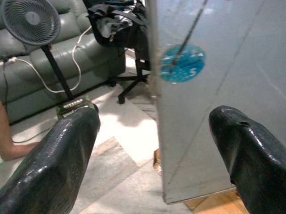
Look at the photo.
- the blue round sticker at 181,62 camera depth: 29.6 cm
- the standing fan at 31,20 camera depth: 85.7 cm
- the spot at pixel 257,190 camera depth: 6.5 cm
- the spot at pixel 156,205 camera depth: 80.7 cm
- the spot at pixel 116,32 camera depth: 108.3 cm
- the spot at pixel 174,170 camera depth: 48.7 cm
